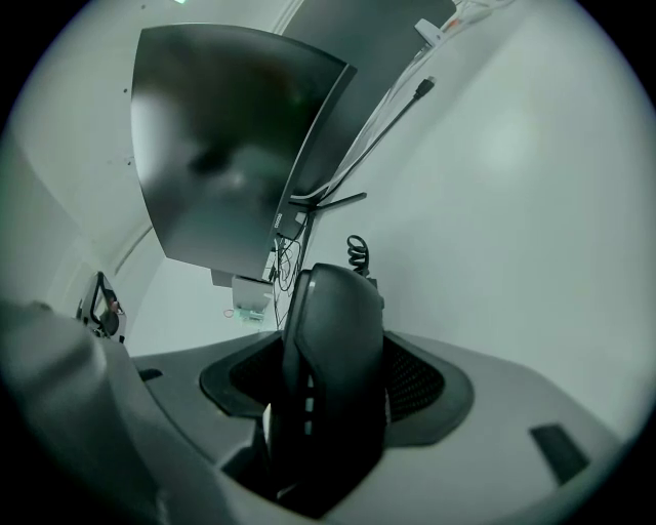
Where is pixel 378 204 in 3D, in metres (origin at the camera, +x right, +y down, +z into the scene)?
(0.065, -0.077, 0.203)

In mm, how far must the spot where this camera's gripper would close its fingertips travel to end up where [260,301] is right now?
1078

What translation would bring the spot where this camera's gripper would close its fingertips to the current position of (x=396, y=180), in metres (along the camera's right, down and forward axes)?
(0.090, -0.156, 0.073)

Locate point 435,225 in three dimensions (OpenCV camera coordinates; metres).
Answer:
(0.093, -0.032, 0.123)

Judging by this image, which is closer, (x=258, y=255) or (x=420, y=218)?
(x=420, y=218)

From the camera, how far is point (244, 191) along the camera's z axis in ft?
0.90

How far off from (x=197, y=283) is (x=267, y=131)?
95.09 inches

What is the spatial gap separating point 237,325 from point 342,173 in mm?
2250

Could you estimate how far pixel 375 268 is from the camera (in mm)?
180

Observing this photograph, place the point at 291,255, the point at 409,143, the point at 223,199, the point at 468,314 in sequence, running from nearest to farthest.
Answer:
the point at 468,314, the point at 409,143, the point at 223,199, the point at 291,255

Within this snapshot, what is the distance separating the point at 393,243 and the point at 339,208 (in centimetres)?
18.0

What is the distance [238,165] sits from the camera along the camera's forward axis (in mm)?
231

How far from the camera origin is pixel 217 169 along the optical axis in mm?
228

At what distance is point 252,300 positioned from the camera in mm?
1005

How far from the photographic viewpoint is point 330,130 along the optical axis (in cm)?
28.6

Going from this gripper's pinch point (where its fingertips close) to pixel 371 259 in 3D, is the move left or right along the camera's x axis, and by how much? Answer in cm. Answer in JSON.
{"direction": "right", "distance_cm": 5.7}

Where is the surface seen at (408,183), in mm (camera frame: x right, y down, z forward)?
(90, -91, 160)

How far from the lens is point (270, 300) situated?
1.01 metres

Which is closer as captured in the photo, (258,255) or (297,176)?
(297,176)

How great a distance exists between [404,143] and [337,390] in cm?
27.9

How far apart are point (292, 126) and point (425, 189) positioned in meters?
0.22

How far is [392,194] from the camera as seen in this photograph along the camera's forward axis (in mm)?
183

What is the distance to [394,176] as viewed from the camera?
184 mm

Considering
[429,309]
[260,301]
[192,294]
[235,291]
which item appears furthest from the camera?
[192,294]

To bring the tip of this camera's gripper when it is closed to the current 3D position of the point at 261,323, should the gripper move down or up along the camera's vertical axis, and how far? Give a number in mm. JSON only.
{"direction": "down", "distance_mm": 498}

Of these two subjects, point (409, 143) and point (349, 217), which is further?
point (349, 217)

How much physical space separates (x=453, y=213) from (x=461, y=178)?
34mm
